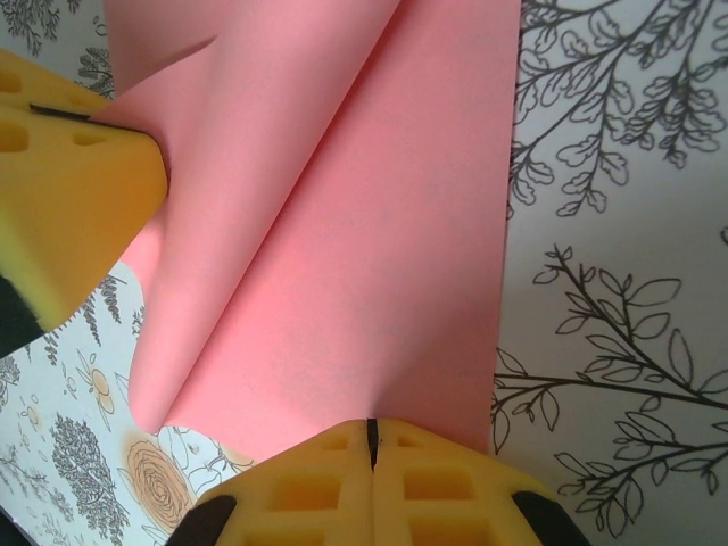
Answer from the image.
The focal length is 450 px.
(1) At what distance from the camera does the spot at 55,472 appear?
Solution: 21.0 cm
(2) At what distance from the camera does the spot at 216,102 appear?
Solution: 7.5 cm
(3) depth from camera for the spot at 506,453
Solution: 7.9 cm
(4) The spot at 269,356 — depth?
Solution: 10.3 cm
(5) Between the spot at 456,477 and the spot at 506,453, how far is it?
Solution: 1.3 cm
